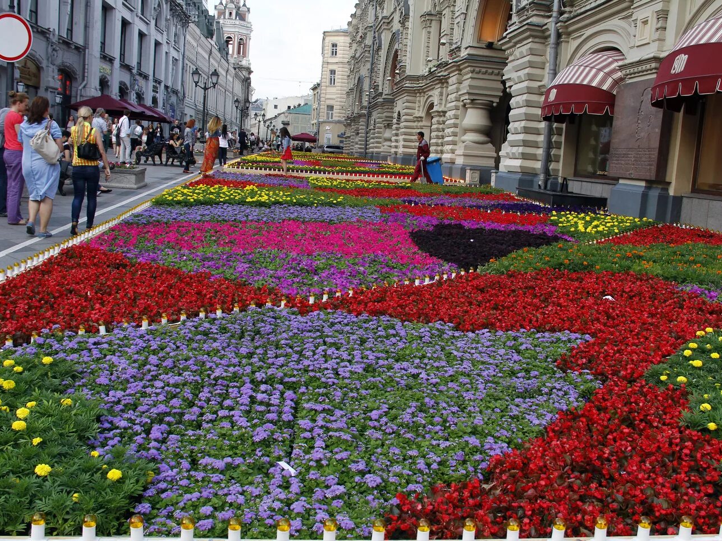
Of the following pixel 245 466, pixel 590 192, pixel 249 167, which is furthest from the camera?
pixel 249 167

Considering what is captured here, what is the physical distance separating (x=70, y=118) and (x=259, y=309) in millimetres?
18796

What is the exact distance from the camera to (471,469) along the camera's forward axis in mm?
3267

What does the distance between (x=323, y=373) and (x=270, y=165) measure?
2297 cm

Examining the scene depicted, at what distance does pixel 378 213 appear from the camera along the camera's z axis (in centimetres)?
1340

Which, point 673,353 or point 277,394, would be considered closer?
point 277,394

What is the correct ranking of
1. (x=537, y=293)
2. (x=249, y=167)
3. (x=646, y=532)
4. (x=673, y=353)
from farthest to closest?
(x=249, y=167), (x=537, y=293), (x=673, y=353), (x=646, y=532)

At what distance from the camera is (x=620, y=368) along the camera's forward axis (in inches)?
183

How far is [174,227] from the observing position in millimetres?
10390

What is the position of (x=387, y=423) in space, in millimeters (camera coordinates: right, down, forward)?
(142, 819, 3704)

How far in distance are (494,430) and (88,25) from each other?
40658 millimetres

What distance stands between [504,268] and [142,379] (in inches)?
202

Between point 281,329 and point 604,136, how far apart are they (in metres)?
16.5

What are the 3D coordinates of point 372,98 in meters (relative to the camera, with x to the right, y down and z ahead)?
(1.00, -14.53, 58.62)

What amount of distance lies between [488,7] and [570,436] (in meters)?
27.3

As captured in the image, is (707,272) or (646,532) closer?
(646,532)

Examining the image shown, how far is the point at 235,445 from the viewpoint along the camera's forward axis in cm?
343

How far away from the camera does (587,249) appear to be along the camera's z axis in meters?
9.35

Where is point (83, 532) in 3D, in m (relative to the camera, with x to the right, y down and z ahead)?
(-0.91, 0.86, 2.30)

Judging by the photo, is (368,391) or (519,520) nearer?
(519,520)

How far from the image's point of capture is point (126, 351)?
4.56m

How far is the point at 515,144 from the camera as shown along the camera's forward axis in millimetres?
22585

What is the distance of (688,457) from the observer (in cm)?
332
